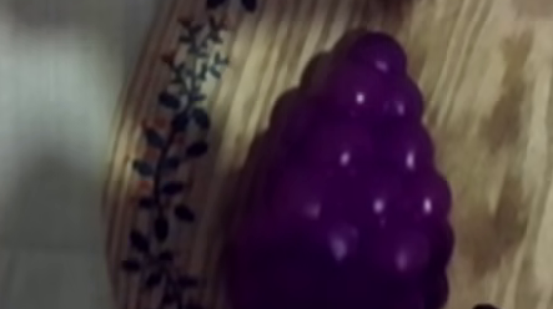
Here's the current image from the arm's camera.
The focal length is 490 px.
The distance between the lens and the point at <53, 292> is 21.3 centimeters.
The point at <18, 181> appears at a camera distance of 20.2 centimeters.
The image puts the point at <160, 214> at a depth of 19.4 centimeters.
